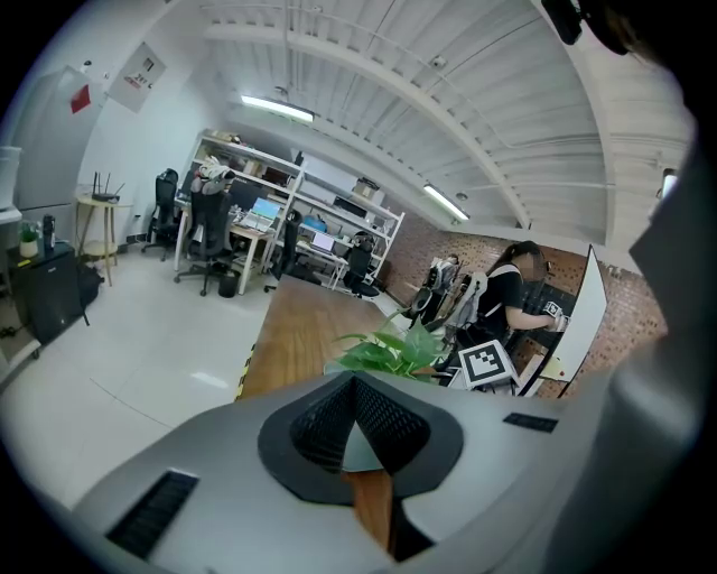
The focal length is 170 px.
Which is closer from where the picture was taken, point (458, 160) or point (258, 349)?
point (258, 349)

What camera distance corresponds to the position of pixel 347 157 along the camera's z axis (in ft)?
9.45

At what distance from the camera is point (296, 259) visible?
90.62 inches

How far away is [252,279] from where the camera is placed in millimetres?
2239

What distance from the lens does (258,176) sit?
2.54 meters

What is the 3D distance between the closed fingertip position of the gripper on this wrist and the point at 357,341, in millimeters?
468

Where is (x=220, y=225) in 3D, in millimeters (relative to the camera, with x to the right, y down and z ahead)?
(-1292, -544, 1339)

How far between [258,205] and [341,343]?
2.25 m

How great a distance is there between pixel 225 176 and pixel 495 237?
4.39 metres

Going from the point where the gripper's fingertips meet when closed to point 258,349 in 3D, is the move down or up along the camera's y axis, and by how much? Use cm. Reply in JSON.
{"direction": "down", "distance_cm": 9.6}

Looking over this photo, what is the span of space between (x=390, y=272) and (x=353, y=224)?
305.7 cm

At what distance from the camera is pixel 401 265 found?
5.43 meters

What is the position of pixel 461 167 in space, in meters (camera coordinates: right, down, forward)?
(1.717, -1.844, 2.144)

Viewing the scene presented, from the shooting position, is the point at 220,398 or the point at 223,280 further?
the point at 223,280

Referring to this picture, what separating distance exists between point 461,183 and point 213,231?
3.82 m

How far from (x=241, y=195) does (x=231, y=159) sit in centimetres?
130.0

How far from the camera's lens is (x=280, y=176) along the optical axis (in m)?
2.80

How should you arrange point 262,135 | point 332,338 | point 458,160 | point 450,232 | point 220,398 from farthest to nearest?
point 450,232
point 262,135
point 458,160
point 220,398
point 332,338

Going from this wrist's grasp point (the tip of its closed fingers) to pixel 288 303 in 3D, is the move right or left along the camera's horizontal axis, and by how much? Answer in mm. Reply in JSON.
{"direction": "left", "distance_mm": 248}

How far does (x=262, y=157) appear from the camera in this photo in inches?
85.42

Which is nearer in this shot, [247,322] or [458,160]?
[247,322]

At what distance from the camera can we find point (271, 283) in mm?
2432

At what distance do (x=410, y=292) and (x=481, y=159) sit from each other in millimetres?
3630

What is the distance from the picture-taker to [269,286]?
2170mm

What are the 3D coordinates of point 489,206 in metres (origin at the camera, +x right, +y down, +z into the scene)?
(2.744, -1.535, 2.738)

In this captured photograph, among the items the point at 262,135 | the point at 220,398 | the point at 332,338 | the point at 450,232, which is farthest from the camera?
the point at 450,232

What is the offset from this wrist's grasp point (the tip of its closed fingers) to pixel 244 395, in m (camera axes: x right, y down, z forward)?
(-0.191, 0.136, 0.113)
